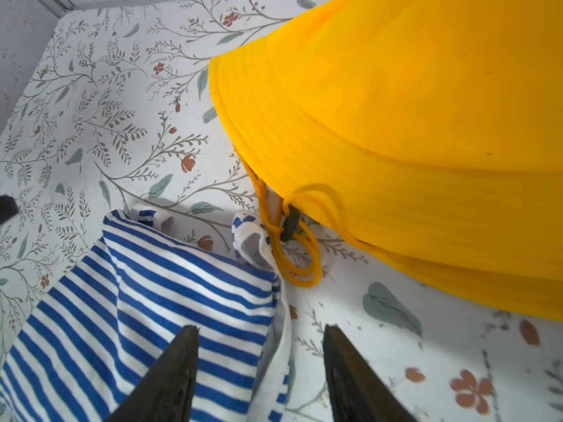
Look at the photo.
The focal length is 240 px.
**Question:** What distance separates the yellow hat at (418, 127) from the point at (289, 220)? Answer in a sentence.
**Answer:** The yellow hat at (418, 127) and the point at (289, 220) are 0.088 m apart.

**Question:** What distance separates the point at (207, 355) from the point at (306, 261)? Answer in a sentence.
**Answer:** The point at (207, 355) and the point at (306, 261) are 0.079 m apart.

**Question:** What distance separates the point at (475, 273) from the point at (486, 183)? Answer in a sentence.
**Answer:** The point at (475, 273) and the point at (486, 183) are 0.043 m apart.

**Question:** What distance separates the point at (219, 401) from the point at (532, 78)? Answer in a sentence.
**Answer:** The point at (219, 401) and the point at (532, 78) are 0.219 m apart.

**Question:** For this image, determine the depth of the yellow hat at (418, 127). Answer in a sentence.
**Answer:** Relative to the camera, the yellow hat at (418, 127) sits at a depth of 0.137 m.

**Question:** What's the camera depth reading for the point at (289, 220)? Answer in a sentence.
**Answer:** From the lens, the point at (289, 220) is about 0.153 m away.

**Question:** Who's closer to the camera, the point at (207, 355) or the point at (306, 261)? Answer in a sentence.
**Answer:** In this photo, of the point at (207, 355) and the point at (306, 261), the one closer to the camera is the point at (207, 355).

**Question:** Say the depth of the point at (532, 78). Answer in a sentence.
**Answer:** The point at (532, 78) is at a depth of 0.122 m.

